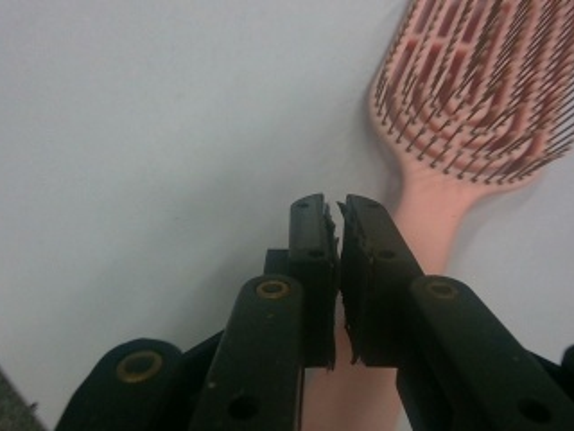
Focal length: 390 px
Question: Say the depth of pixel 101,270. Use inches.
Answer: 6in

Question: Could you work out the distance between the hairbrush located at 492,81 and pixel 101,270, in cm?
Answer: 16cm

